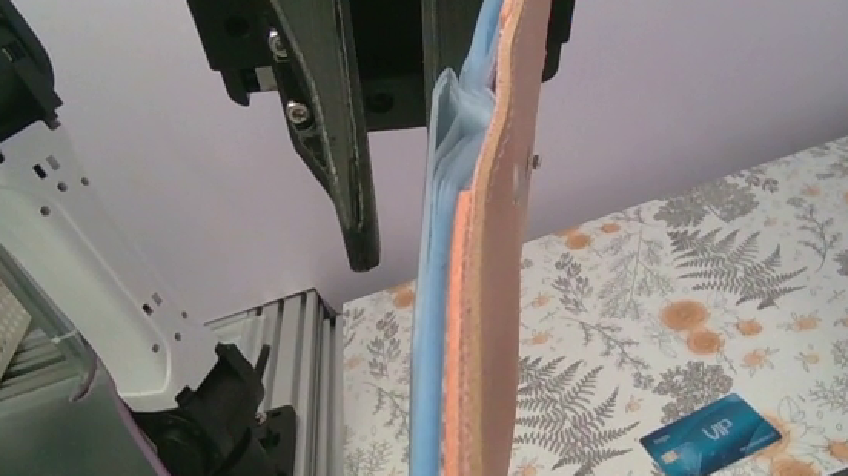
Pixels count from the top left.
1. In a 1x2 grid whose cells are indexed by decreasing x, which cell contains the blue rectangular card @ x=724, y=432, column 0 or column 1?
column 0
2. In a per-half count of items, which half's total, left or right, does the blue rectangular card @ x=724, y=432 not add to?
left
